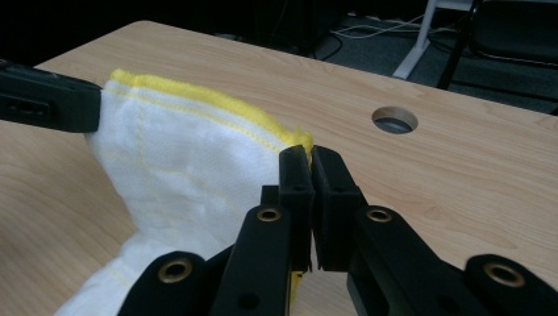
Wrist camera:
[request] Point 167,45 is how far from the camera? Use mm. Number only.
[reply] 500
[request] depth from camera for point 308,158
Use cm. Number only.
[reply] 10.0
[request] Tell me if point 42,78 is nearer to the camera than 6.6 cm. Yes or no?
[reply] no
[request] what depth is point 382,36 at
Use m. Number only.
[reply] 1.814
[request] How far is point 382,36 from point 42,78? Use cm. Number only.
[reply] 199.0
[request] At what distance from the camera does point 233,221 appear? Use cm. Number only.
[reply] 13.3
